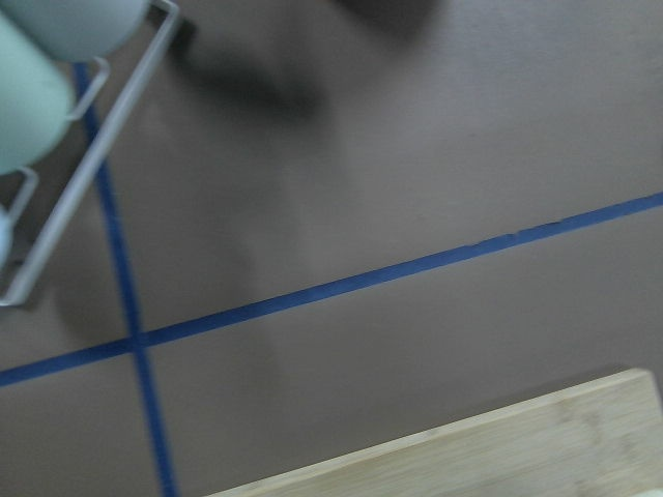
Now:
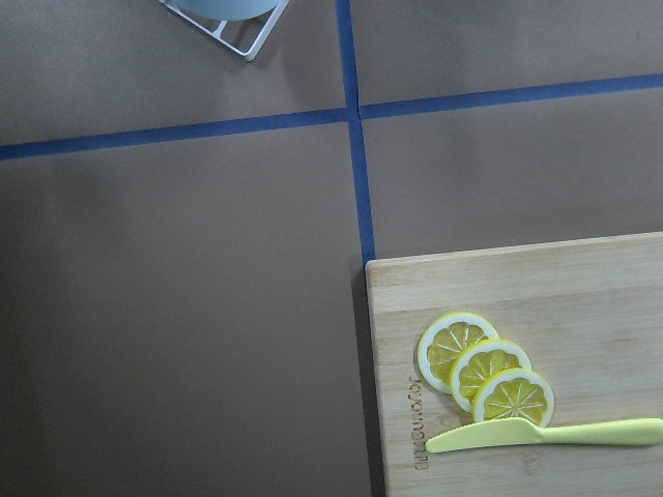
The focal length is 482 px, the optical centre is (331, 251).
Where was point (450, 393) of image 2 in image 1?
out of view
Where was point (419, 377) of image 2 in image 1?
out of view
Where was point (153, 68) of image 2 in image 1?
out of view
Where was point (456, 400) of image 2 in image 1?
out of view
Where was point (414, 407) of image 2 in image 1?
out of view
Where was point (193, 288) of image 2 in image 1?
out of view
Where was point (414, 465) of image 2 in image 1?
out of view
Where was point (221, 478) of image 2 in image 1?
out of view
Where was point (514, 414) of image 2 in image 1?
out of view
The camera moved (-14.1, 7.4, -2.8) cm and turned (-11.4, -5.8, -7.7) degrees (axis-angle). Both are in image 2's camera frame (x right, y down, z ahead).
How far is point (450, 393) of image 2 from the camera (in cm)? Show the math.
Same point in image 1: out of view, so can't triangulate
Estimated depth ~ 34.4 cm
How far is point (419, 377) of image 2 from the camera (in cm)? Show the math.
Same point in image 1: out of view, so can't triangulate
Estimated depth ~ 34.5 cm
